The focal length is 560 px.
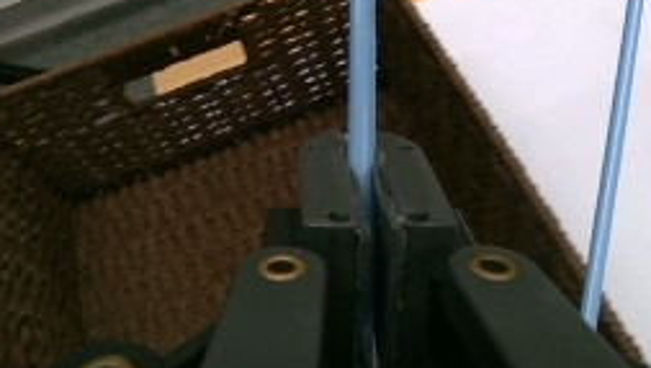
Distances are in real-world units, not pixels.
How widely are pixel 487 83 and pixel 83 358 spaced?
386 millimetres

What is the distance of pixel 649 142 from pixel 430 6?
0.189 metres

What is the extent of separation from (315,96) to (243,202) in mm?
94

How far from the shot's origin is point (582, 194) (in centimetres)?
35.8

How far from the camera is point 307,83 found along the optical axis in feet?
1.295

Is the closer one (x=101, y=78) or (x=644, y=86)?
(x=101, y=78)

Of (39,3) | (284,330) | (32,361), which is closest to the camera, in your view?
(284,330)

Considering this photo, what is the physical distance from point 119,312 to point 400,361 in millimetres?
317

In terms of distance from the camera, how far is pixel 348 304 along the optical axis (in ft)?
0.272

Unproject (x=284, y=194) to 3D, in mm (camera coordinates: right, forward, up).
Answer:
(-29, 383, -7)

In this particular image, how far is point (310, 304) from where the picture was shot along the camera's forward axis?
0.219 ft

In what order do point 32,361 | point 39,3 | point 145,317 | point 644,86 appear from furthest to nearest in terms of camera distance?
1. point 39,3
2. point 644,86
3. point 145,317
4. point 32,361

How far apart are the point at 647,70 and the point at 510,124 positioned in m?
0.103

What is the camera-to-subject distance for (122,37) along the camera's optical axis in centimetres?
133.0

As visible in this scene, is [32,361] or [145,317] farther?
[145,317]

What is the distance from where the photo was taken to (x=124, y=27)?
134.3 cm

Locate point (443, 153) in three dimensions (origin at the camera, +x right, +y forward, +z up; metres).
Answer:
(0.069, 0.333, 0.019)

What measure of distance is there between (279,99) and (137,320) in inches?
6.94

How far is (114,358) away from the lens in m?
0.061

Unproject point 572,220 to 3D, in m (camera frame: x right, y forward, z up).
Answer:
(0.151, 0.351, -0.022)

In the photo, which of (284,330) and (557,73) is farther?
(557,73)

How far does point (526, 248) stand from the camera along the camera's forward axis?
25.3 cm

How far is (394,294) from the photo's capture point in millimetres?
82
